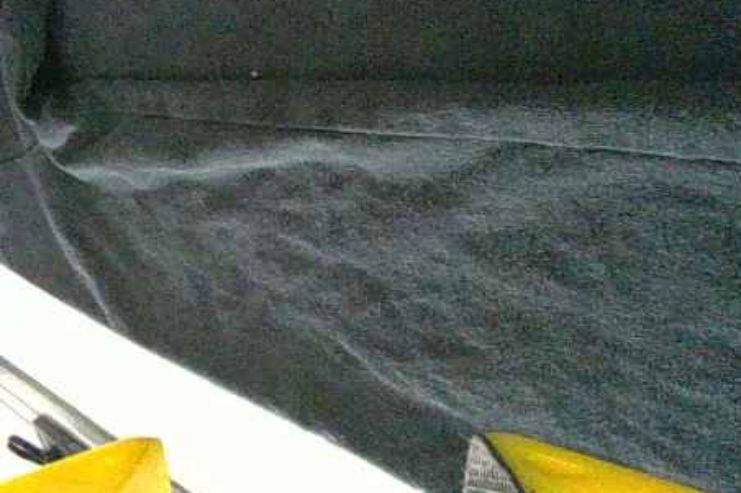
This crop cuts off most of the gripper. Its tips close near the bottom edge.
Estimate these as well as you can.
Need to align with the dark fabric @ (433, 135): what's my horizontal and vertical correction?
right by 2.8 centimetres, up by 2.5 centimetres

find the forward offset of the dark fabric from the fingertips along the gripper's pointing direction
7.7 centimetres

